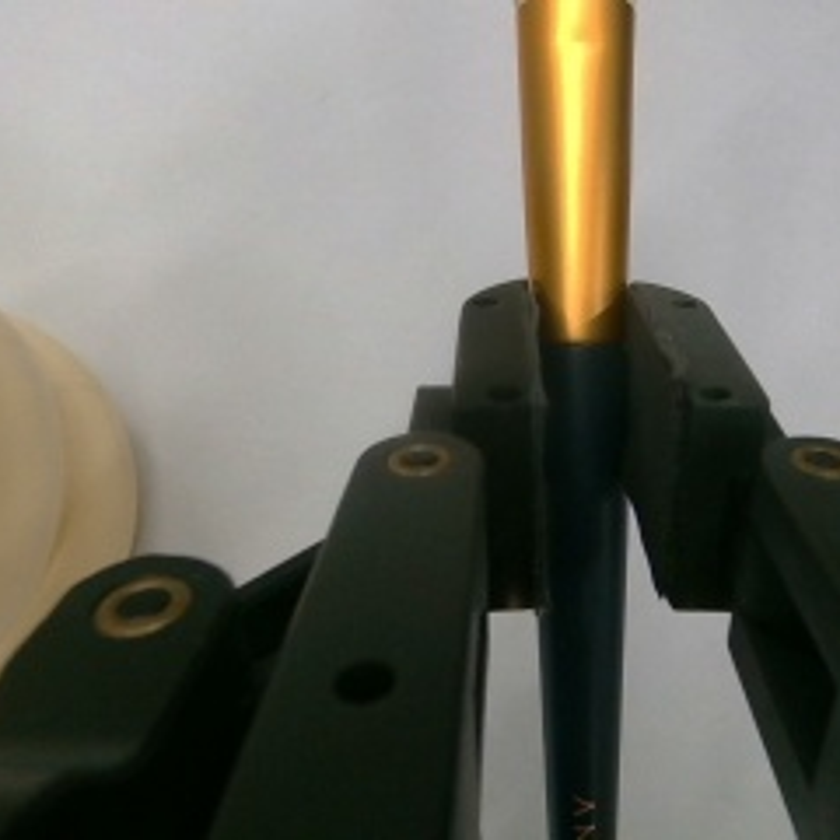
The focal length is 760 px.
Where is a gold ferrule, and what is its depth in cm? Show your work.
Location: (554, 124)
Opposite edges: (526, 171), (628, 171)
Apparent span = 628 - 526 = 102 px
Actual span ≈ 1.3 cm
Distance = focal length * actual span / apparent span = 760 * 1.3 / 102 = 9.7 cm
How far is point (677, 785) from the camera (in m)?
0.179
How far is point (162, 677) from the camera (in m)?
0.056
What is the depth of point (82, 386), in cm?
17.4
